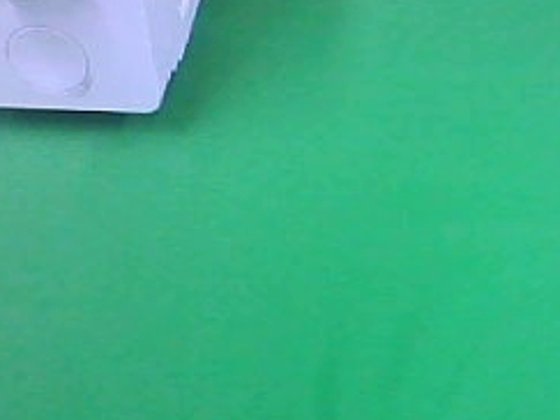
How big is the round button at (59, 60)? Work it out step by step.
Real size ≈ 3.5 cm
Edge pixels: (8, 60), (88, 60)
Size in pixels = 88 − 8 = 80 px
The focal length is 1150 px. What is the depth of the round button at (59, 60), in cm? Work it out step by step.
Depth = focal length × real size / size in pixels = 1150 × 3.5 / 80 = 50.3 cm
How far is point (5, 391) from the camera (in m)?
0.44
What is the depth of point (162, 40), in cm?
51.1
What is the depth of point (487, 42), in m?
0.58
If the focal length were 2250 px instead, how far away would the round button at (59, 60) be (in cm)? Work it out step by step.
Depth = focal length × real size / size in pixels = 2250 × 3.5 / 80 = 98.4 cm
